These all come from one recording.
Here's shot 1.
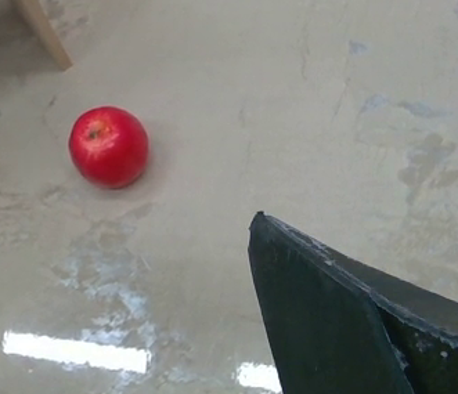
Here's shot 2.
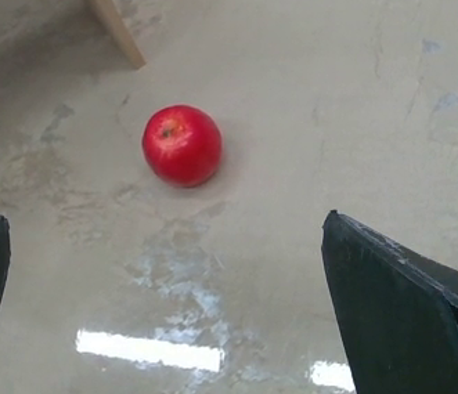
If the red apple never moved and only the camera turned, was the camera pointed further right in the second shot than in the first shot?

no

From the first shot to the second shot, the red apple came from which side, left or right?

left

